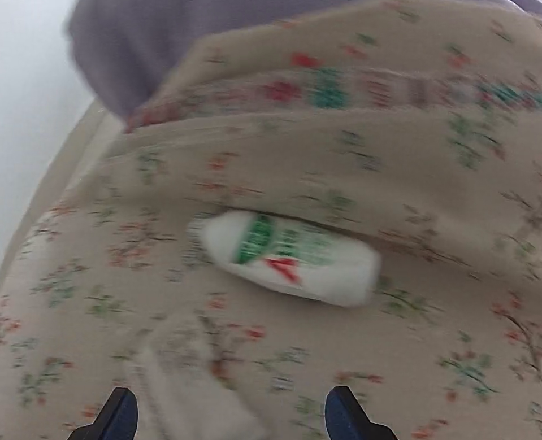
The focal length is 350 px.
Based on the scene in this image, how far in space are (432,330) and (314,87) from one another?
15.0 centimetres

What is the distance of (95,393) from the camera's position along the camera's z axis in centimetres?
18.1

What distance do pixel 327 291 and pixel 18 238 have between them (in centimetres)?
80.7

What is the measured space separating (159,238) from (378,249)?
6.20 inches

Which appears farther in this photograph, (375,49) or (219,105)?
(219,105)

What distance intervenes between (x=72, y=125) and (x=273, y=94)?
3.295 ft

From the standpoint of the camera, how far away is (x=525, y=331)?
174 millimetres

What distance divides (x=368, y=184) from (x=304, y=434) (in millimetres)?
135

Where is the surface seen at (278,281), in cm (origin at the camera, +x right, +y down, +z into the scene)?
(0.4, 3.4, 19.2)

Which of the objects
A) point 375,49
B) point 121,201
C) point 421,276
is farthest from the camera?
point 121,201

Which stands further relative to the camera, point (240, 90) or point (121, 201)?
point (121, 201)

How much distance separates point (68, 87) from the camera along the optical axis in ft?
2.993

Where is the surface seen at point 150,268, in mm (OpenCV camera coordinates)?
(-86, 33, 238)

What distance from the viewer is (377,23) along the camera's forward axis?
0.141m

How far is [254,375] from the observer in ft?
0.594

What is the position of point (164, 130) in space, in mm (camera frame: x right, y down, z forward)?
(-66, -61, 215)

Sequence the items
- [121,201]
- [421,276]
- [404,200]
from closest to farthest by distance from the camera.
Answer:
[404,200]
[421,276]
[121,201]

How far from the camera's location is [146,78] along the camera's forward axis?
223 mm

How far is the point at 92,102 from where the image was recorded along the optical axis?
3.398 ft

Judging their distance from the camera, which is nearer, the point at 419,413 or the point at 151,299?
the point at 419,413

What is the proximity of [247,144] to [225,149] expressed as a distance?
15mm

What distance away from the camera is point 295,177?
0.615ft

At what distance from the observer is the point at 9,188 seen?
26.49 inches
